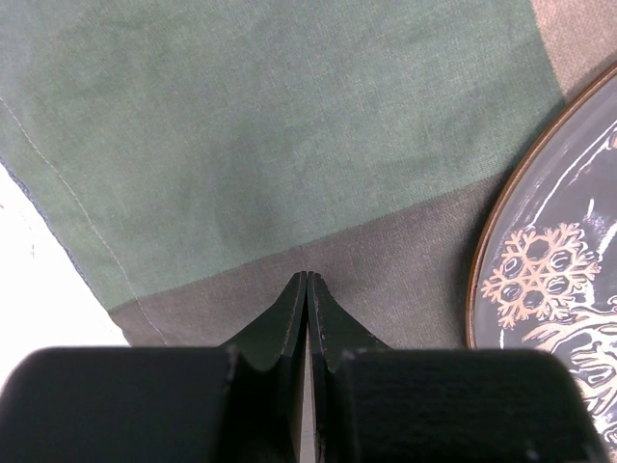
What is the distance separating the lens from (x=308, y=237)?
157mm

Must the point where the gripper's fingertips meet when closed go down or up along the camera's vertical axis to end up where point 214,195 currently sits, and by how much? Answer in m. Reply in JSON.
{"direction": "up", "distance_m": 0.035}

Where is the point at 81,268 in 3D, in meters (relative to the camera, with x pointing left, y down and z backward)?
(0.117, 0.016, -0.192)

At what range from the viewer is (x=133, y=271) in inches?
7.22

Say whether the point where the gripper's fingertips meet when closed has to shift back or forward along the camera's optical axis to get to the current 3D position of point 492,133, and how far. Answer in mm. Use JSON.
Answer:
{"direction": "back", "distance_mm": 24}

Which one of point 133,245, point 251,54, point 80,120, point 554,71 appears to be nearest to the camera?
point 554,71

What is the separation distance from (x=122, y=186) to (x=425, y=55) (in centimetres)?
13.3

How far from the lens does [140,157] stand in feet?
0.520

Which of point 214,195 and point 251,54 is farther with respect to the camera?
point 214,195

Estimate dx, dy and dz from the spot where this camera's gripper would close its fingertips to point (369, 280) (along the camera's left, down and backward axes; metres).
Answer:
(-0.026, 0.000, -0.006)

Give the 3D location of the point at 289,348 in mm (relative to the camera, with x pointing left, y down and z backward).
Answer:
(4, 23, -77)

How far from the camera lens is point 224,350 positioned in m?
0.034

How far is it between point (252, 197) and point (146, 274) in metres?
0.070

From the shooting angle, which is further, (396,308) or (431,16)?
(396,308)

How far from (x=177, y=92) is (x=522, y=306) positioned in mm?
154

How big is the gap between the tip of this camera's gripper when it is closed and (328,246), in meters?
0.017

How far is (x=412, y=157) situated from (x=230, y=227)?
0.262 feet

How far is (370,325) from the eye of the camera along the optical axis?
0.536 ft

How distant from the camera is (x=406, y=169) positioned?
13.8cm

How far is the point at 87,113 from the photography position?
15.4 cm

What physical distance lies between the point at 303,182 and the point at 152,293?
3.82 inches

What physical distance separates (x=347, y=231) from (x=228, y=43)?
0.082m

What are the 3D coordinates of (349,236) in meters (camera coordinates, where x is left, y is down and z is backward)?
(-0.016, 0.000, -0.152)

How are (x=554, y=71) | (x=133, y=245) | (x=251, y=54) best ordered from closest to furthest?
(x=554, y=71)
(x=251, y=54)
(x=133, y=245)

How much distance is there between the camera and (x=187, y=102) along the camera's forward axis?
0.480 ft

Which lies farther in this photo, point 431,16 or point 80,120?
point 80,120

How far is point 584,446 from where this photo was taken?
28 mm
